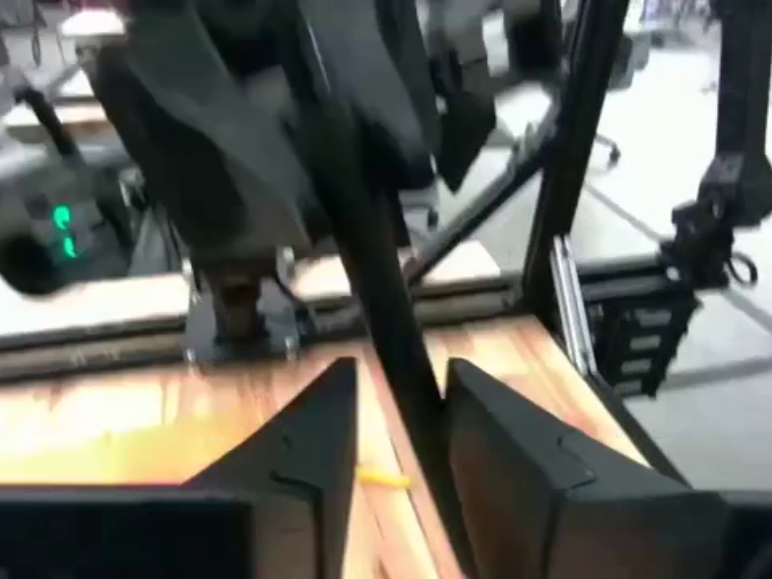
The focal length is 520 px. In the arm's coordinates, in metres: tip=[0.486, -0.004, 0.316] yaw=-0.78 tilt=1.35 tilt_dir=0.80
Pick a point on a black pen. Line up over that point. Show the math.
Black pen: pixel (390, 324)
Where the gripper would land: (410, 384)
Offset right in the image ≈ -0.004 m
Offset up in the image ≈ 0.000 m
Image right, in the arm's axes = (cos(yaw), sin(yaw)) = (cos(-0.78), sin(-0.78)) = (0.711, -0.703)
Image up, in the arm's axes = (-sin(yaw), cos(yaw)) = (0.703, 0.711)
Move = offset right * image right + offset up * image up = -0.004 * (0.711, -0.703) + 0.000 * (0.703, 0.711) = (-0.003, 0.003) m
New position = tip + move = (0.486, -0.004) + (-0.003, 0.003) = (0.483, -0.001) m
Length of the move = sqrt((-0.003)^2 + 0.003^2) = 0.004 m
Lined up before the move (within 0.02 m)? 0.004 < 0.02, so yes
